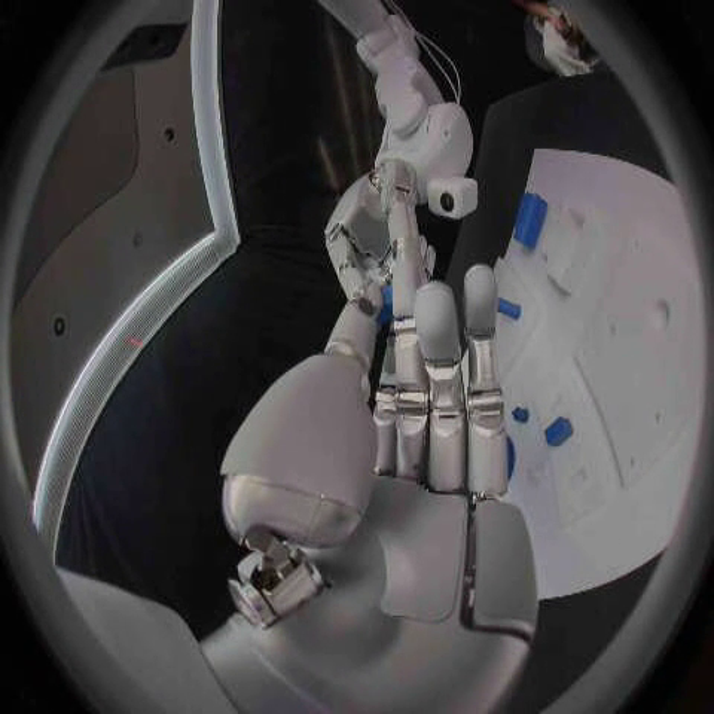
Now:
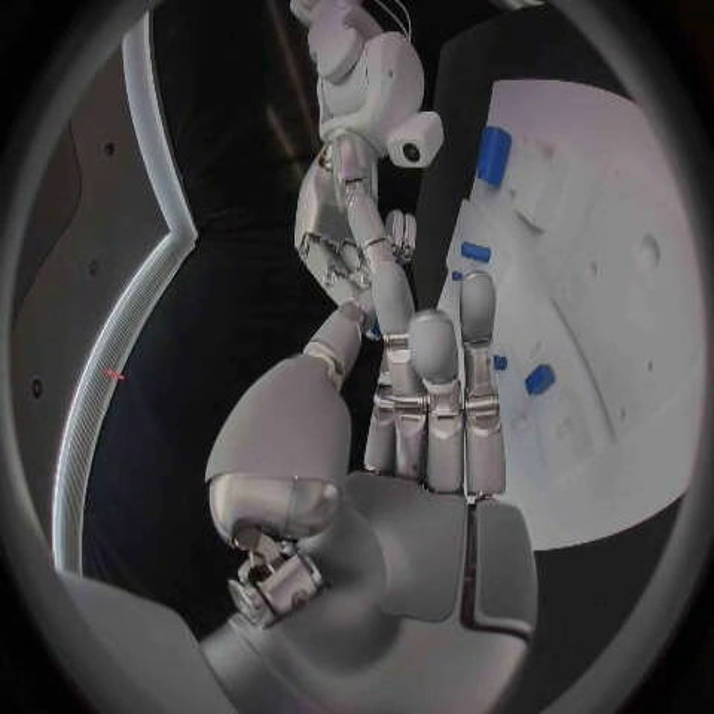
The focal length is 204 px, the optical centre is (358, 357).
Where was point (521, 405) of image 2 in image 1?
[539, 455]
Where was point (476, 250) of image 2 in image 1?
[507, 307]
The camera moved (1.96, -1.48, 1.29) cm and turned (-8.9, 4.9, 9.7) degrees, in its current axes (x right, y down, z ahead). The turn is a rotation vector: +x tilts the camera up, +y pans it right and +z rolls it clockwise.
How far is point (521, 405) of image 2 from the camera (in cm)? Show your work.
In image 1: (539, 455)
Lens distortion: too large to triangulate
Depth by eye ≈ 17.3 cm
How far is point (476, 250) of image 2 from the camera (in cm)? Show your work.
In image 1: (507, 307)
Lens distortion: too large to triangulate
Depth by eye ≈ 21.5 cm
